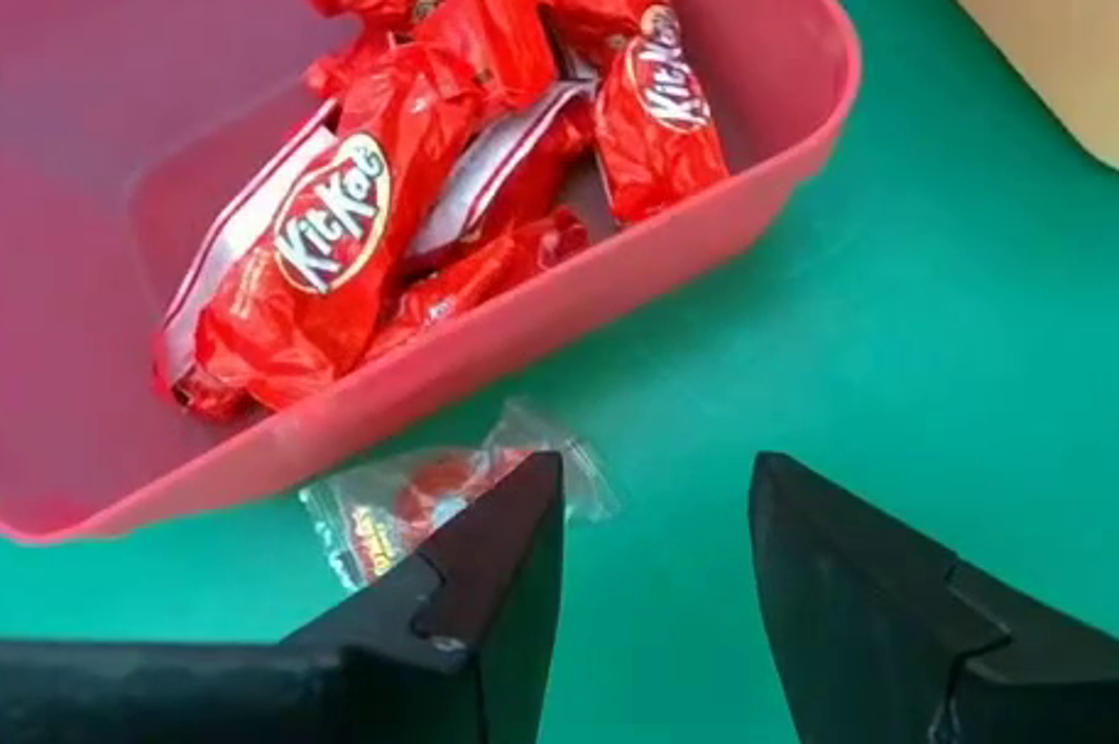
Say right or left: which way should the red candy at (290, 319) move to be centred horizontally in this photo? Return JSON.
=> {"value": "right"}
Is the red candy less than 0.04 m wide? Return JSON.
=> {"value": true}
